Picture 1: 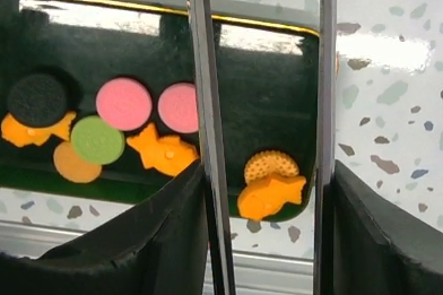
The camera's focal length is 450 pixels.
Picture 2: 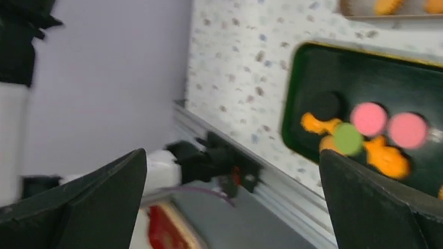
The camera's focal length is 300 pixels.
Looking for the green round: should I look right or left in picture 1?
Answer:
left
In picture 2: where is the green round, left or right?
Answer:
right
